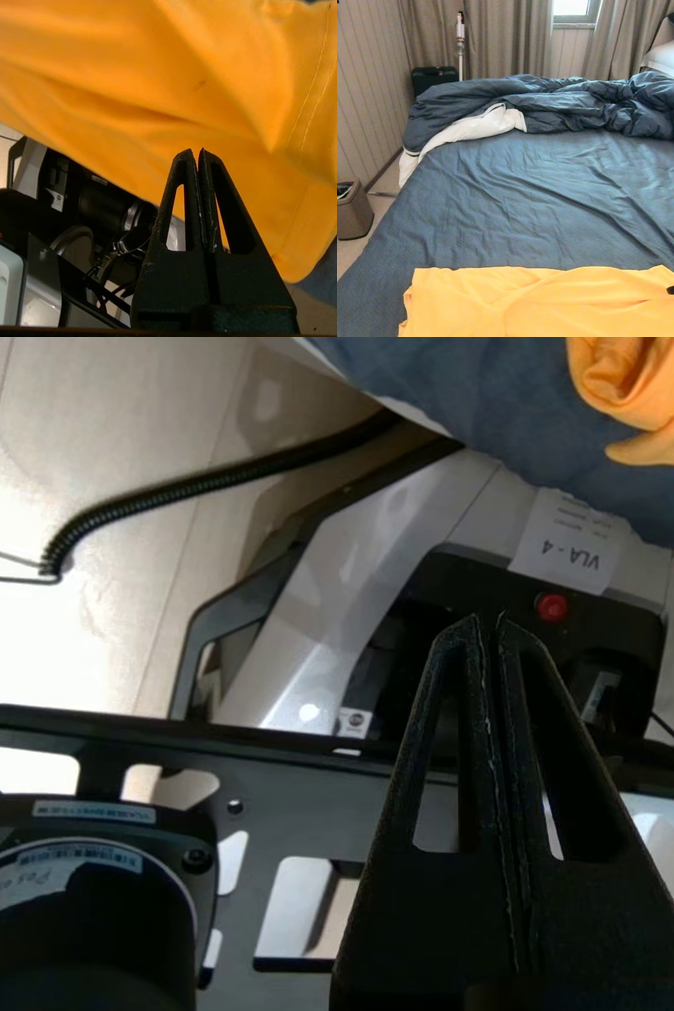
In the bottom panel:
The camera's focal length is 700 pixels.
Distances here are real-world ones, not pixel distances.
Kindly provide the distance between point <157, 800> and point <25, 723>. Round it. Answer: 6 centimeters
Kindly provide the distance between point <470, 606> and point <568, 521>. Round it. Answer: 13 centimeters
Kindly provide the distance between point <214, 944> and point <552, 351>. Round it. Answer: 30 centimeters
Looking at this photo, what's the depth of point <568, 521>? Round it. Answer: 66 centimeters
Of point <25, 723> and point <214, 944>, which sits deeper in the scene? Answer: point <214, 944>
